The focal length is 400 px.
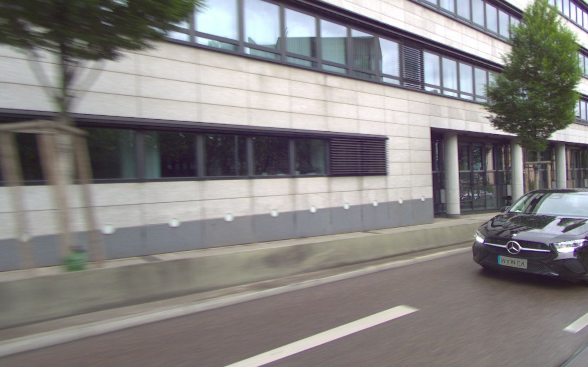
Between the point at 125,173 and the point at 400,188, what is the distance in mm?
9970

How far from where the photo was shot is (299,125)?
493 inches

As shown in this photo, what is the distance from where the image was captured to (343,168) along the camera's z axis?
1452 centimetres

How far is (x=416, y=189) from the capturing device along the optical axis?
633 inches

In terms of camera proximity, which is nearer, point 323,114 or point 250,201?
point 250,201

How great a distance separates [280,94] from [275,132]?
1.23 metres

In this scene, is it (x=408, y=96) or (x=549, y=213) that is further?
(x=408, y=96)

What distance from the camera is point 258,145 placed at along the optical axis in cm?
2307

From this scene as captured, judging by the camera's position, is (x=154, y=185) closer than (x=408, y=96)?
Yes

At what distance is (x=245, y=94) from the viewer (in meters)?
11.4

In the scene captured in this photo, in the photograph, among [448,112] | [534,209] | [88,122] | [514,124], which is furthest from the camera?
[448,112]

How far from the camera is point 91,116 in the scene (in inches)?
351

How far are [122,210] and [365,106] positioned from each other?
8847 mm

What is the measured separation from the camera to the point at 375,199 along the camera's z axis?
1460 centimetres

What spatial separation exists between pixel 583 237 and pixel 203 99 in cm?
885

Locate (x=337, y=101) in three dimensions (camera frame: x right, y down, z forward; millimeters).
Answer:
(1493, -2722, 13526)

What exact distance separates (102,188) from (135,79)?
101 inches

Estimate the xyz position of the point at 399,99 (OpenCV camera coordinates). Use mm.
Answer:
(4206, -3217, 15491)

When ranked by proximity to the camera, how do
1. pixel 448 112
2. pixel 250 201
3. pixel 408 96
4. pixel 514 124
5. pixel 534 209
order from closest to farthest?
pixel 534 209, pixel 250 201, pixel 514 124, pixel 408 96, pixel 448 112

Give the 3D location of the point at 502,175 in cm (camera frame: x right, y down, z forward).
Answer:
(1311, -45, 2407)

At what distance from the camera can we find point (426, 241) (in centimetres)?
824

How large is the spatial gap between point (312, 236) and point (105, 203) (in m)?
5.94

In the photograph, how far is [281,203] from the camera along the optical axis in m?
12.0
